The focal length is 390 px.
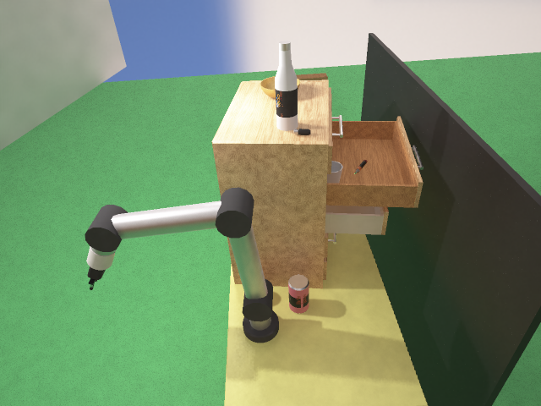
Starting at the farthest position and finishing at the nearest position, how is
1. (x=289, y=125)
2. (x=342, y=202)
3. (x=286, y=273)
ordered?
(x=286, y=273)
(x=342, y=202)
(x=289, y=125)

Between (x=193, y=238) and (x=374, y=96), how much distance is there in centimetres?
160.0

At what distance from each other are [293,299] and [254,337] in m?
0.17

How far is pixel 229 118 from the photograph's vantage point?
1.19m

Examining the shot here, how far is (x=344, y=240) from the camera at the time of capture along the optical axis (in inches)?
61.25

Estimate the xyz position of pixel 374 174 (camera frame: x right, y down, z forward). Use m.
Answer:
(0.345, -0.094, 1.292)

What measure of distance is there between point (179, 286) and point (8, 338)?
3.176 feet

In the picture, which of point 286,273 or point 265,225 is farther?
point 286,273

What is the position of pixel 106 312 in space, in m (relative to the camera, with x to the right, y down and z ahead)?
(-0.963, 0.644, 2.300)

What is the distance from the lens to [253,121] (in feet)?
3.82

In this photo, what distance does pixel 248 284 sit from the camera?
108.0cm

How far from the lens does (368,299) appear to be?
4.331ft

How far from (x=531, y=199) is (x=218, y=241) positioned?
7.118 feet

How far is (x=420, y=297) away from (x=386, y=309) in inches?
8.52

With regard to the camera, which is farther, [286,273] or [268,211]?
[286,273]

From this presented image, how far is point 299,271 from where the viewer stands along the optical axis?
132.6 centimetres

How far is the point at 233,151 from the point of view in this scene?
1.07 meters

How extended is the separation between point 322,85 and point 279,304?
0.77 m

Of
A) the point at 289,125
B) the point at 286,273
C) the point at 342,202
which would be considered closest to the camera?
the point at 289,125

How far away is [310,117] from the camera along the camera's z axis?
1.16 meters

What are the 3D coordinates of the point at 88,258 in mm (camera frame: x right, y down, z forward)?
(-500, 152, 1073)

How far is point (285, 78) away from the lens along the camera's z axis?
3.331 feet
